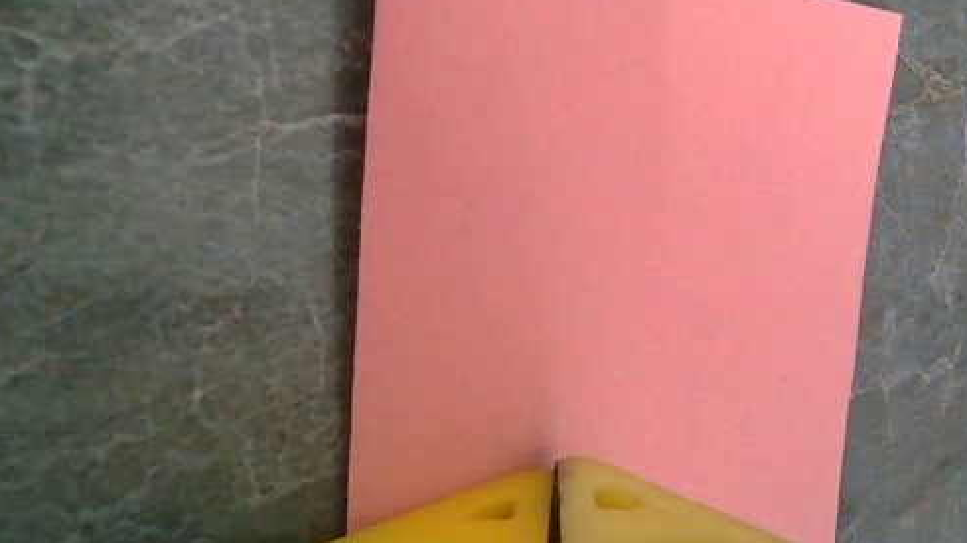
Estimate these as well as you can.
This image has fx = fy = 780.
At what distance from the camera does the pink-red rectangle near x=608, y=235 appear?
About 9 centimeters
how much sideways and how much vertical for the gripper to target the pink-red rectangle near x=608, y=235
Right 1 centimeter, then up 3 centimeters
